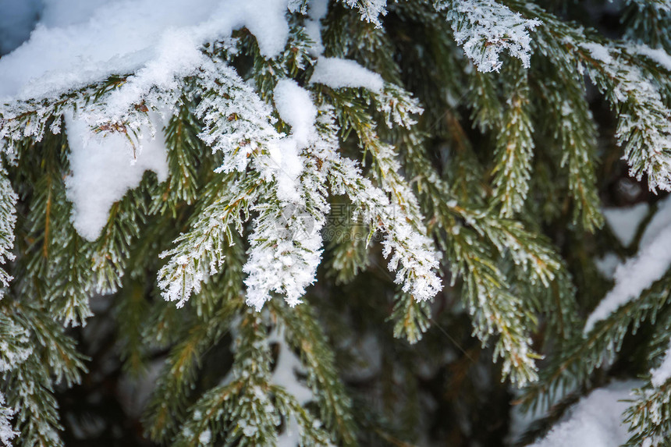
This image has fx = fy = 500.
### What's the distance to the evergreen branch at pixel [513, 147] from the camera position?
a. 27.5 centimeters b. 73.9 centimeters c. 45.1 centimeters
c.

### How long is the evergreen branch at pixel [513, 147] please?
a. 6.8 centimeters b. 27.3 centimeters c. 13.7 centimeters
c.

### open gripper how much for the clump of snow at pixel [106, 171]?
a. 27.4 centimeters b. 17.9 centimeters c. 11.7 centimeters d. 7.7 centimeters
d.

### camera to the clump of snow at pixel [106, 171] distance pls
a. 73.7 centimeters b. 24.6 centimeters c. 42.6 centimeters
c.

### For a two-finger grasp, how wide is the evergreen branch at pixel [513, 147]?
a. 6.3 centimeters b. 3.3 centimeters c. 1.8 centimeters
b.

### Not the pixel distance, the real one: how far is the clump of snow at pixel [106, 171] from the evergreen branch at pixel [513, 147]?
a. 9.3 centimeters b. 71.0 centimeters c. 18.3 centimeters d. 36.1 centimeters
d.

